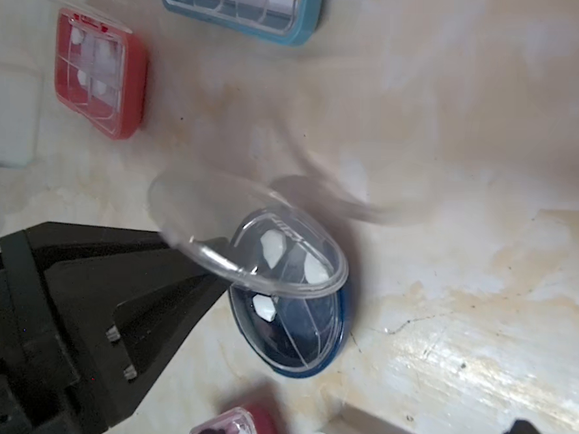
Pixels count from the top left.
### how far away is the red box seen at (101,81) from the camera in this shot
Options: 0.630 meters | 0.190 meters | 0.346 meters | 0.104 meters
0.346 meters

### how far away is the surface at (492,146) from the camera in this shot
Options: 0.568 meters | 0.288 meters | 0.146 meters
0.146 meters

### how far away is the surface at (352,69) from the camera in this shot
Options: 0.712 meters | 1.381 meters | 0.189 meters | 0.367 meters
0.189 meters

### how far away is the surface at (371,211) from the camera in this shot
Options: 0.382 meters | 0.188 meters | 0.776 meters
0.188 meters

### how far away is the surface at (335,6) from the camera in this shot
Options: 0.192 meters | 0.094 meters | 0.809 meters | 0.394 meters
0.192 meters

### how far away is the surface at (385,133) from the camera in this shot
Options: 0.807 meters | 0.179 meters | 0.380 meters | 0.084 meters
0.179 meters

